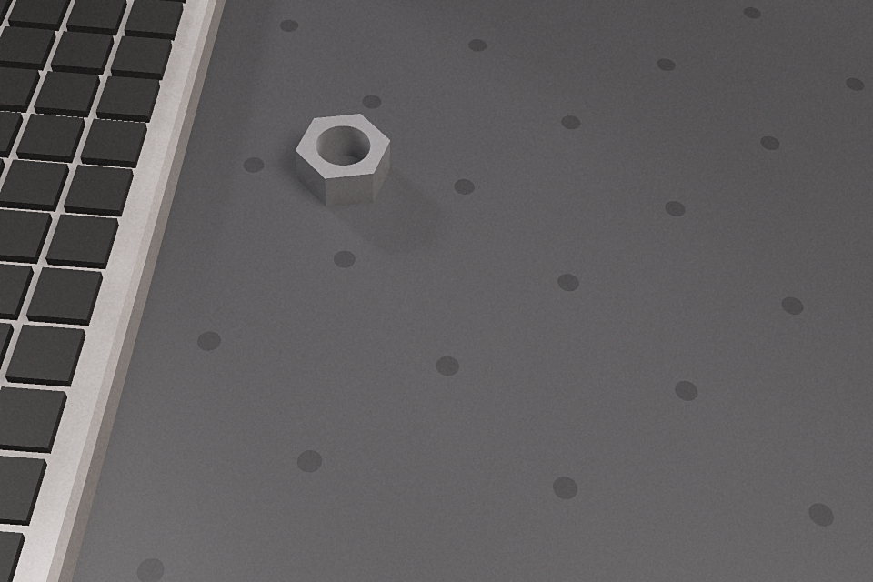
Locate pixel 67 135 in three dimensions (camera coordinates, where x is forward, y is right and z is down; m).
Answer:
(0.320, -0.111, -0.047)

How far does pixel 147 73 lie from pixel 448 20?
0.367ft

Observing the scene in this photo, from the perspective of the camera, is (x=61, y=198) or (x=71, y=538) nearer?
(x=71, y=538)

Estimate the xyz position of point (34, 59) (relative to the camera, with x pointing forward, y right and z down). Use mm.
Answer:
(338, -128, -74)

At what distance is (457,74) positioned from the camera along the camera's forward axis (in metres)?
0.371

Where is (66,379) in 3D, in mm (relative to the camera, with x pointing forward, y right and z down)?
(271, -94, 23)

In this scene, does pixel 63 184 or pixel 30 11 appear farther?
pixel 30 11

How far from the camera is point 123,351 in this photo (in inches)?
11.21

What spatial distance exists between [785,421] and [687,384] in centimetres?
2.8

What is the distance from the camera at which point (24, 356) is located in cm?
27.4

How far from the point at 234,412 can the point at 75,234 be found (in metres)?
0.068

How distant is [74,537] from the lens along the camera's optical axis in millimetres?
255

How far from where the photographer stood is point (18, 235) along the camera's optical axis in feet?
0.974

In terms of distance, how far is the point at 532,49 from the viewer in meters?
0.380

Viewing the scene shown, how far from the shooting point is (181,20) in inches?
14.06

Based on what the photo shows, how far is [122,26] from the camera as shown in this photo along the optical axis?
13.92 inches

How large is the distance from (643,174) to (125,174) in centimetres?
16.3

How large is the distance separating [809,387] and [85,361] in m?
0.200

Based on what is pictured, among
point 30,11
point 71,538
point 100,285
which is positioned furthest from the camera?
point 30,11

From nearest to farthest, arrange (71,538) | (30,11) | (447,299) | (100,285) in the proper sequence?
(71,538), (100,285), (447,299), (30,11)

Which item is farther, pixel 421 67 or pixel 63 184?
pixel 421 67

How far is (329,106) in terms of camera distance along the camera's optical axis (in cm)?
35.7

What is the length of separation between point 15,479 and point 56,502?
11 mm
